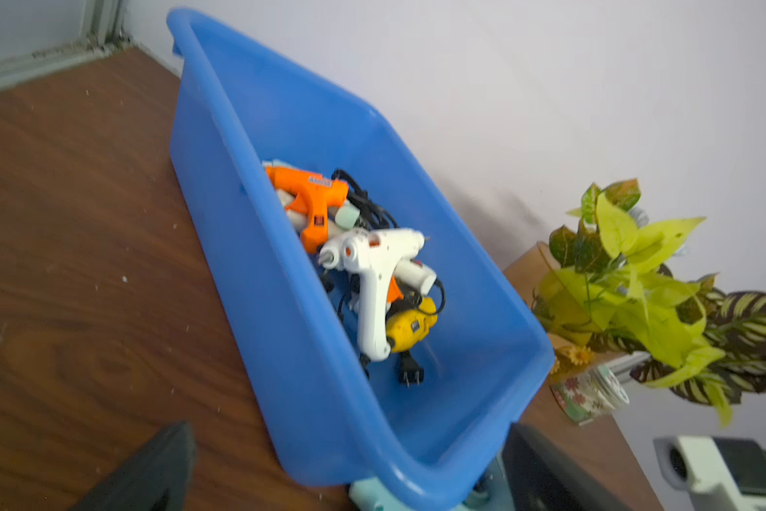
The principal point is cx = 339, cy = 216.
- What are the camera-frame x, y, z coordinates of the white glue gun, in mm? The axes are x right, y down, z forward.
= (24, 10, 296)
